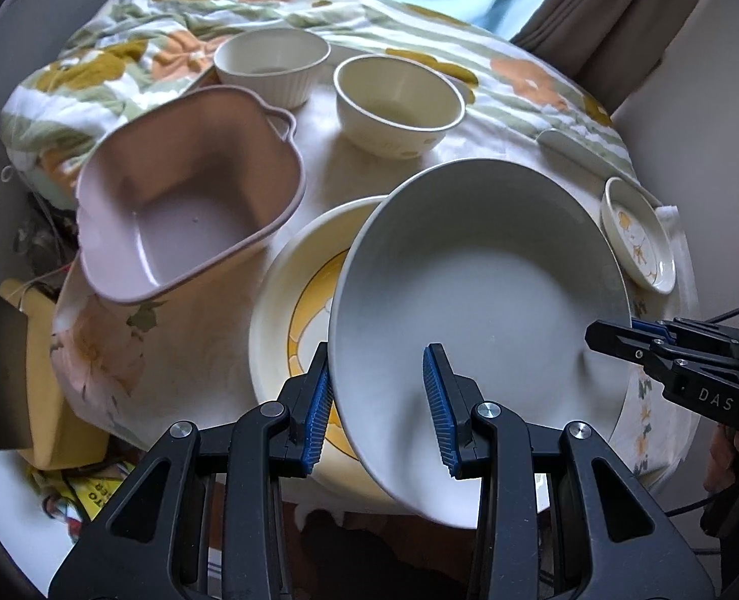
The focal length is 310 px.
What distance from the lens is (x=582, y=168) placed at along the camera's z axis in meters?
0.322

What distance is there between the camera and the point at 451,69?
2.059ft

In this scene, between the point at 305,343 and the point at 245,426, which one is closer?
the point at 245,426

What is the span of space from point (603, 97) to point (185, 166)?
5.293 ft

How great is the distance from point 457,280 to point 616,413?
0.126m

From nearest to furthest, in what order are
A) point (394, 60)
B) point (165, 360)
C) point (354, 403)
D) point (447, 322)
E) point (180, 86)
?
1. point (354, 403)
2. point (447, 322)
3. point (165, 360)
4. point (394, 60)
5. point (180, 86)

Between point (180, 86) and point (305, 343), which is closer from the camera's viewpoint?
point (305, 343)

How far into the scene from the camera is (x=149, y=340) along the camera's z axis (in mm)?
168

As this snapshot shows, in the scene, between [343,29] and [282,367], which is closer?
[282,367]

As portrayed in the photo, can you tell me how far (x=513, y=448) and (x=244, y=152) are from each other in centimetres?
23.9

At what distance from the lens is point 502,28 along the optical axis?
901 mm

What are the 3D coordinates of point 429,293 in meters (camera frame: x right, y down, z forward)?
(0.027, -0.003, 0.138)

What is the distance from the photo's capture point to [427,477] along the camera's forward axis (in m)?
0.104

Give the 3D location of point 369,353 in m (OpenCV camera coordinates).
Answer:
(0.000, 0.020, 0.118)

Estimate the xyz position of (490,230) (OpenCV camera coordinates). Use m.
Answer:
(0.064, -0.036, 0.152)

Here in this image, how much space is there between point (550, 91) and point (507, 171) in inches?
39.56

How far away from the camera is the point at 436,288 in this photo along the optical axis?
139 millimetres

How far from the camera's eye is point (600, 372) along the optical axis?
14.5cm

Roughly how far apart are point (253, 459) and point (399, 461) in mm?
61

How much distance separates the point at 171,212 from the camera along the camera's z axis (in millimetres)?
196

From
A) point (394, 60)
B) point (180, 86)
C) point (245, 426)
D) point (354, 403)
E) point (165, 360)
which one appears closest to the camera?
point (245, 426)

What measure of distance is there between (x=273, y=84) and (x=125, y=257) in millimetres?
179

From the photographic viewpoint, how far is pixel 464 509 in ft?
0.323
